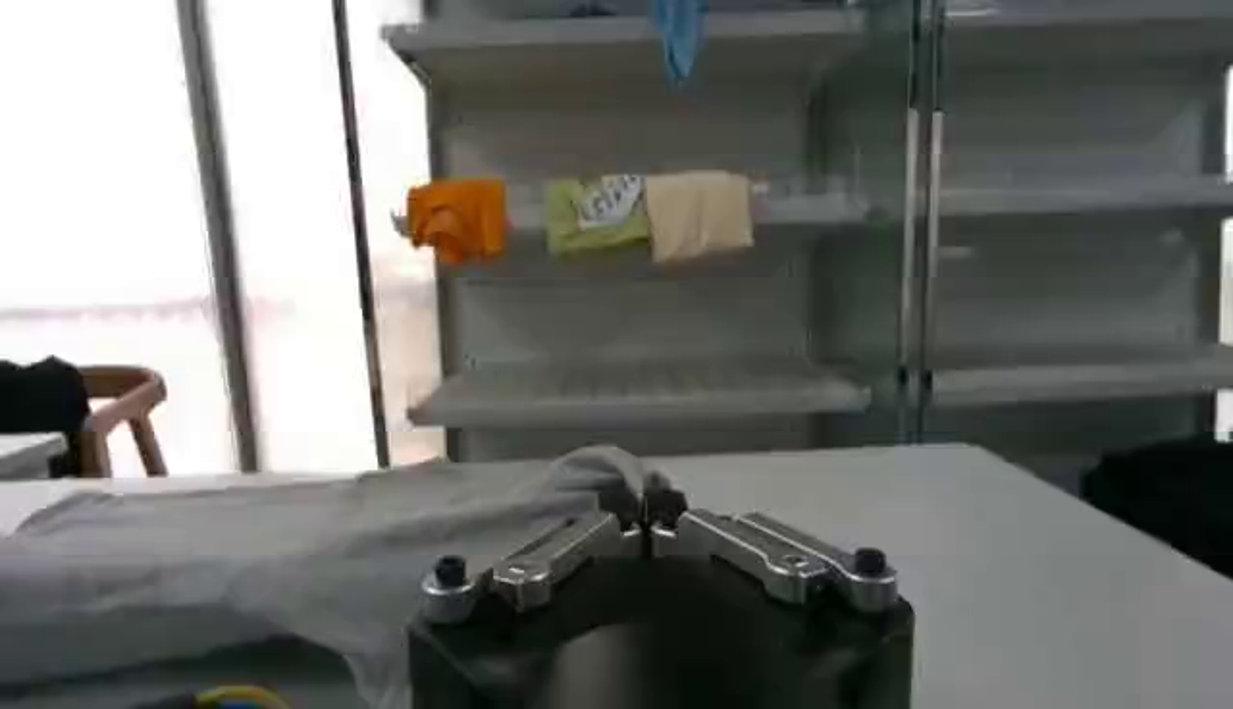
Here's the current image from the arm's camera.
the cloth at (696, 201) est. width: 7.3 inches
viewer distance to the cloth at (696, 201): 46.6 inches
